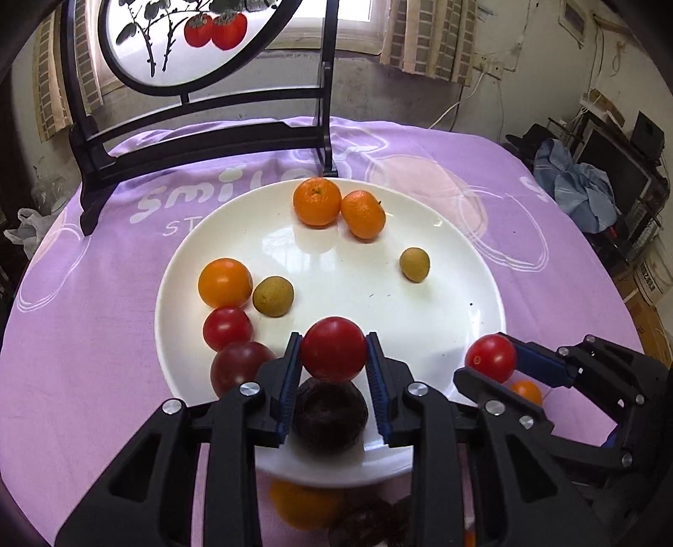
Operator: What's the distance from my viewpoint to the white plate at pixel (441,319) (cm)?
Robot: Roughly 19 cm.
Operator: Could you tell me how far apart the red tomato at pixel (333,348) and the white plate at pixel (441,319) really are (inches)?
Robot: My estimate is 5 in.
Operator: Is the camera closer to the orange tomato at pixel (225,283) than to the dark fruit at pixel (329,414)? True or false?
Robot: False.
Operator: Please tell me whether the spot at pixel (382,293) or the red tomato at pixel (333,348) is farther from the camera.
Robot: The spot at pixel (382,293) sits farther back.
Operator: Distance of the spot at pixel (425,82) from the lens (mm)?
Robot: About 726 mm from the camera.
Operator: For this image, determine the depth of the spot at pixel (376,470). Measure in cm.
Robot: Close to 10 cm.
